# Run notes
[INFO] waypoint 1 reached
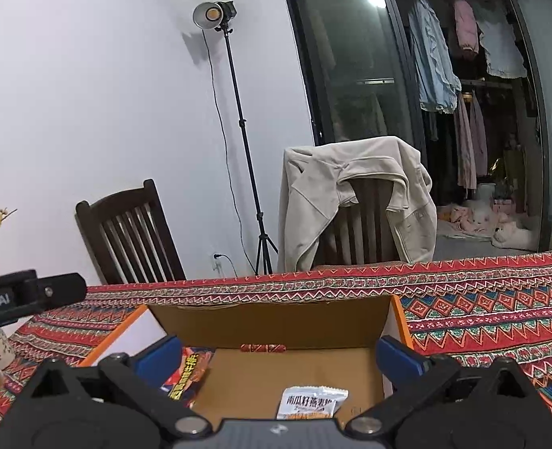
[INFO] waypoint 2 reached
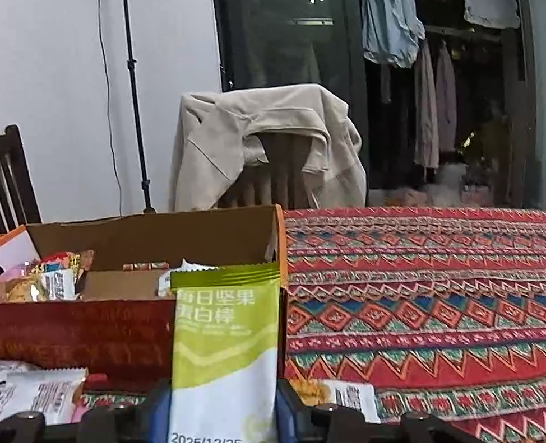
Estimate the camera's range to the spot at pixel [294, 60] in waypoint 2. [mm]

Roughly 2009 mm from the viewpoint.

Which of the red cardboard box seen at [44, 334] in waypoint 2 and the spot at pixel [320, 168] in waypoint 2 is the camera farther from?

Farther: the spot at pixel [320, 168] in waypoint 2

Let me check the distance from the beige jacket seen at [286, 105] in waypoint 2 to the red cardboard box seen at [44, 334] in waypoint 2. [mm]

Approximately 1035 mm.

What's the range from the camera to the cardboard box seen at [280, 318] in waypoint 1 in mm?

Approximately 336 mm.

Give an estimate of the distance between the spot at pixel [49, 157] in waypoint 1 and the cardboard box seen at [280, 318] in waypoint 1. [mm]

They're about 822 mm apart.

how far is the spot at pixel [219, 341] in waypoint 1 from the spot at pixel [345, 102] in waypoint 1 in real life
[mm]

Close to 1764 mm.

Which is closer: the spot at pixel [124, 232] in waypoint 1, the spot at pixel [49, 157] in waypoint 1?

Should be the spot at pixel [49, 157] in waypoint 1.

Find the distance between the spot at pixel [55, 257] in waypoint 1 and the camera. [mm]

Roughly 674 mm from the viewpoint.

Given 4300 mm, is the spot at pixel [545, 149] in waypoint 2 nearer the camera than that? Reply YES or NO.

YES

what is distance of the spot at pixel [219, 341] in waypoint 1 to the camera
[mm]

366 mm, roughly.

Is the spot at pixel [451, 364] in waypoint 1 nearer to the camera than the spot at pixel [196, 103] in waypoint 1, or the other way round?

Pretty sure it's the spot at pixel [451, 364] in waypoint 1.

